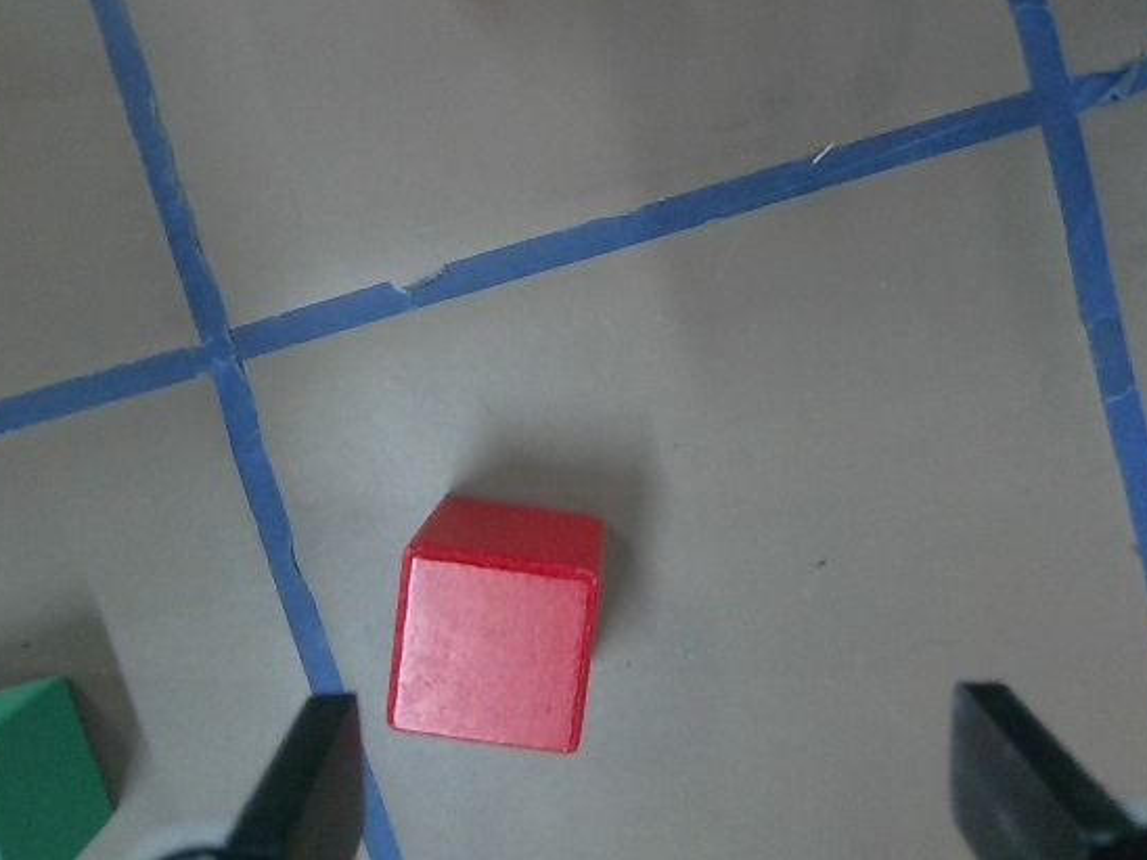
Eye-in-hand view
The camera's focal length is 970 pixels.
(1) To grasp the small solid matte red cube seen at (501, 578), what opening width is needed? Answer in a sentence.
Solution: To fit around the small solid matte red cube seen at (501, 578), the fingers should spread 4.9 cm.
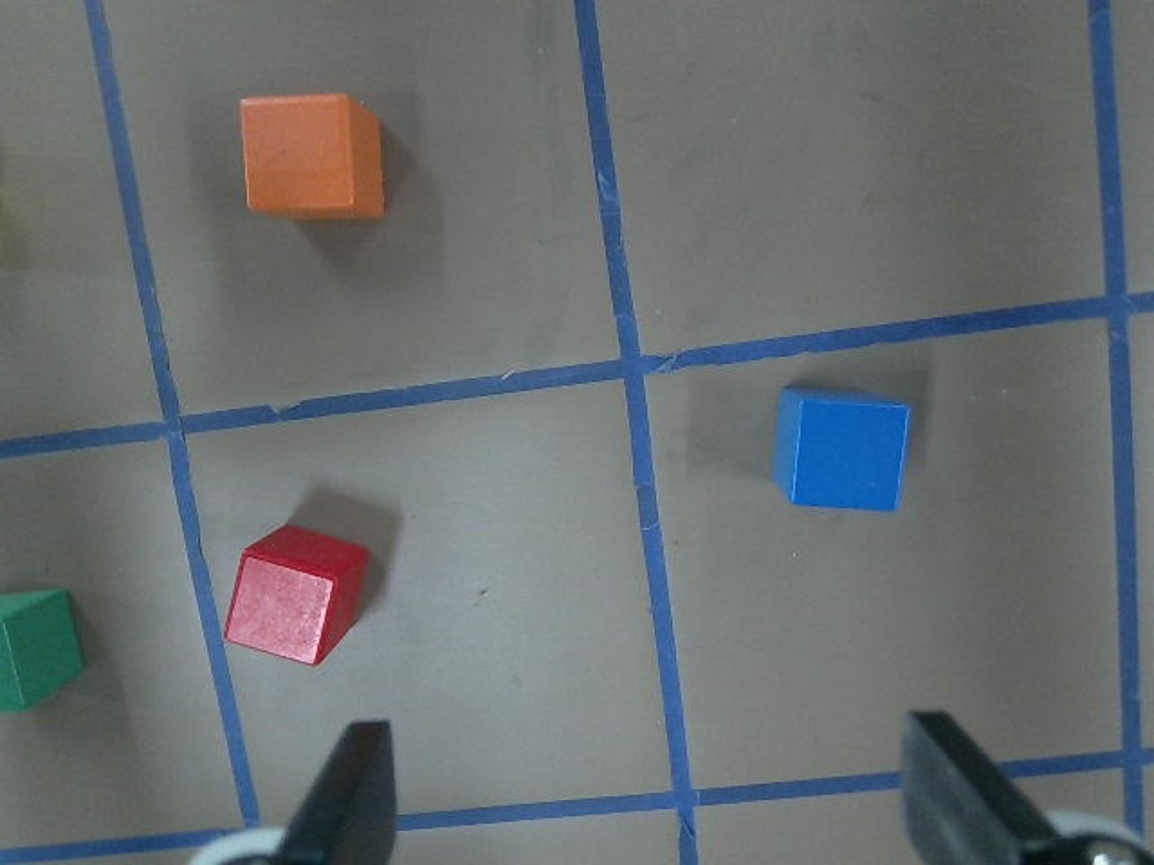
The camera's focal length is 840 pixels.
(2) To grasp the red block seen at (298, 577), what opening width is needed? Answer in a sentence.
Solution: To fit around the red block seen at (298, 577), the fingers should spread 6.3 cm.
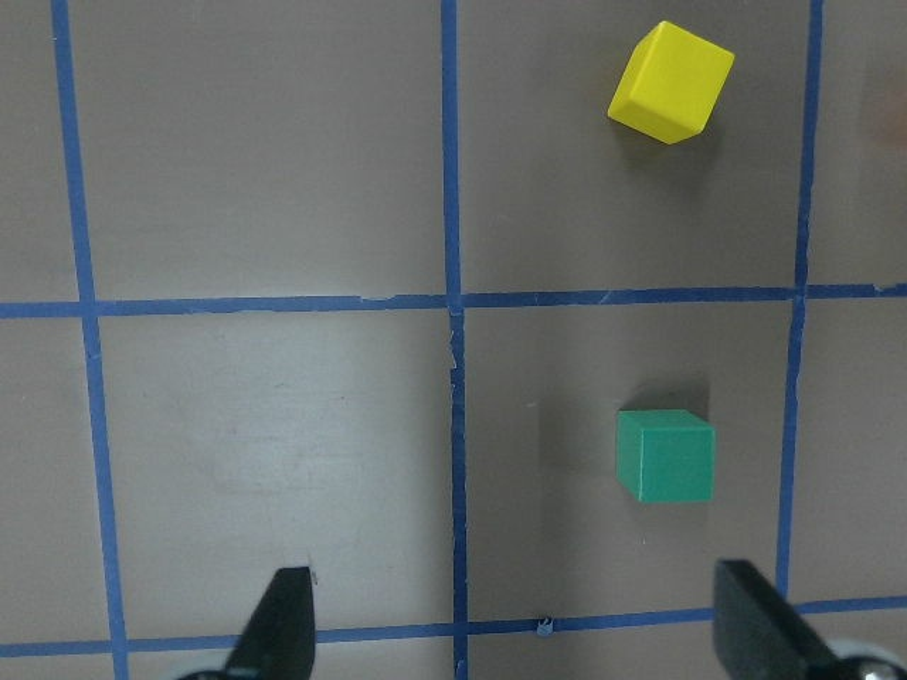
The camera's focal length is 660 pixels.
(3) To grasp the green cube seen at (666, 446), what opening width is needed? Answer in a sentence.
Solution: To fit around the green cube seen at (666, 446), the fingers should spread 6.3 cm.
